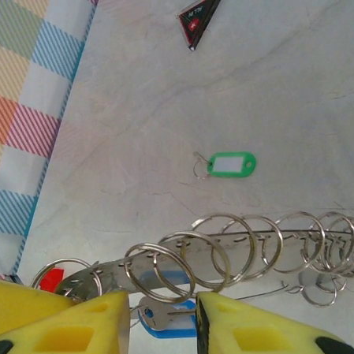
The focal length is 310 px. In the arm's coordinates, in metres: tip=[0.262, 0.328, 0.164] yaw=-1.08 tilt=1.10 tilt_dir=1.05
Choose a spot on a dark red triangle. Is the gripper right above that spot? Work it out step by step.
Dark red triangle: pixel (196, 19)
Spot straight below the gripper: (341, 313)
Error right in the picture ≈ -0.076 m
Error up in the picture ≈ 0.310 m
Picture right, in the arm's axes = (cos(yaw), sin(yaw)) = (cos(-1.08), sin(-1.08)) = (0.471, -0.882)
Picture up, in the arm's axes = (-sin(yaw), cos(yaw)) = (0.882, 0.471)
Move = error right × picture right + error up × picture up = -0.076 × (0.471, -0.882) + 0.310 × (0.882, 0.471) = (0.238, 0.213) m
Target = tip + move = (0.262, 0.328) + (0.238, 0.213) = (0.500, 0.541) m
Length of the move = √(0.238² + 0.213²) = 0.319 m
Lined up (within 0.02 m)? 0.319 ≥ 0.02, so no
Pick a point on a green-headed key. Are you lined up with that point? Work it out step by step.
Green-headed key: pixel (232, 165)
Spot straight below the gripper: (341, 313)
Error right in the picture ≈ -0.060 m
Error up in the picture ≈ 0.122 m
Picture right, in the arm's axes = (cos(yaw), sin(yaw)) = (cos(-1.08), sin(-1.08)) = (0.471, -0.882)
Picture up, in the arm's axes = (-sin(yaw), cos(yaw)) = (0.882, 0.471)
Move = error right × picture right + error up × picture up = -0.060 × (0.471, -0.882) + 0.122 × (0.882, 0.471) = (0.079, 0.110) m
Target = tip + move = (0.262, 0.328) + (0.079, 0.110) = (0.341, 0.438) m
Length of the move = √(0.079² + 0.110²) = 0.135 m
Lined up (within 0.02 m)? 0.135 ≥ 0.02, so no
